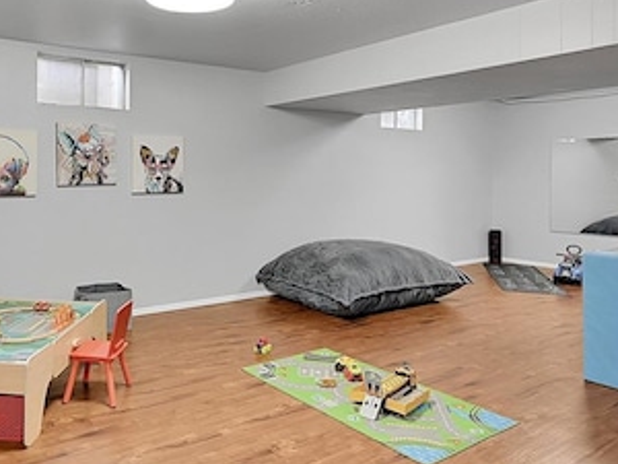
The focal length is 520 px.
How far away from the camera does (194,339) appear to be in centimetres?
452

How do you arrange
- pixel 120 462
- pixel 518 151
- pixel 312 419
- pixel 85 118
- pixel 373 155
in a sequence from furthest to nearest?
pixel 518 151 → pixel 373 155 → pixel 85 118 → pixel 312 419 → pixel 120 462

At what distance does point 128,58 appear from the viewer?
4.82 meters

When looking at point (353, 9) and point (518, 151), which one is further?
point (518, 151)

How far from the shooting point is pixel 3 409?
8.32 feet

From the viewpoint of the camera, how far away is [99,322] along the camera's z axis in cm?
367

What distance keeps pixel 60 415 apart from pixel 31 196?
7.21ft

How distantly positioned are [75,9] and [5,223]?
2.01 meters

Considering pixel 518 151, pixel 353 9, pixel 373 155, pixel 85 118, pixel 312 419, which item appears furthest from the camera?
pixel 518 151

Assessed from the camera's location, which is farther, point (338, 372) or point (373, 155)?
point (373, 155)

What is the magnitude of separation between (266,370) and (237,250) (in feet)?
7.51

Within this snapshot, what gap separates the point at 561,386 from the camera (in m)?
4.11

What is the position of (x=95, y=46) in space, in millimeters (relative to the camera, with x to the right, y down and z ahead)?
(-1985, -1723, 4414)

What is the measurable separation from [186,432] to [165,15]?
9.31 ft

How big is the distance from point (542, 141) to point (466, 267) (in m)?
2.24

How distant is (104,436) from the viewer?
277 cm

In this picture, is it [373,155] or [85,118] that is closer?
[85,118]

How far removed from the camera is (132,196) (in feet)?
16.4

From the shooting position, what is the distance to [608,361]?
13.7 ft

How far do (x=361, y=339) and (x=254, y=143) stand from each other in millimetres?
2474

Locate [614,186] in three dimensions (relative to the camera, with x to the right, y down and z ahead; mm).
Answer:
(4022, -698, 8335)

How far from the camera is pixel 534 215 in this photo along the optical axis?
904 centimetres

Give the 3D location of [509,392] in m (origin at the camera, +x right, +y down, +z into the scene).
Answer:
(1.22, 1.01, 3.92)
